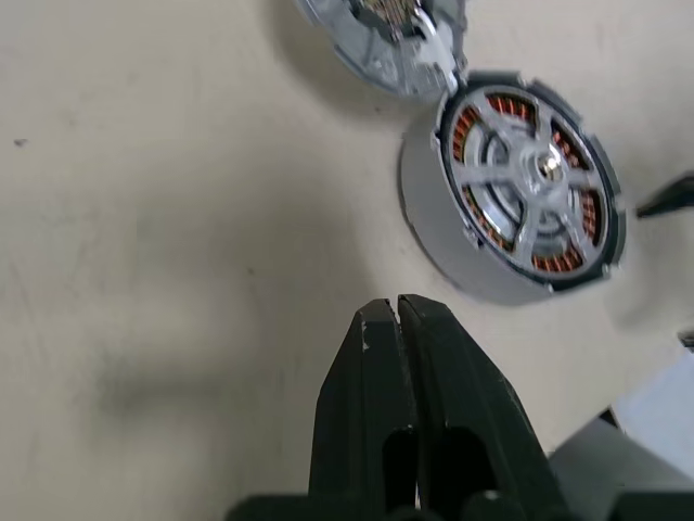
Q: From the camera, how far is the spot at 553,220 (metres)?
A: The camera is 0.155 m from the spot at 553,220.
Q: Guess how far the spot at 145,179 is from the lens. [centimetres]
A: Roughly 12.4 cm from the viewpoint.
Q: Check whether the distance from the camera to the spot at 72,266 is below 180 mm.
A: Yes
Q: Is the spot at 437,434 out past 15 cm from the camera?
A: No
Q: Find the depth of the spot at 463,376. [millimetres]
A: Around 69 mm.
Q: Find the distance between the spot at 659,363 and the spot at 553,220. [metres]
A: approx 0.111 m
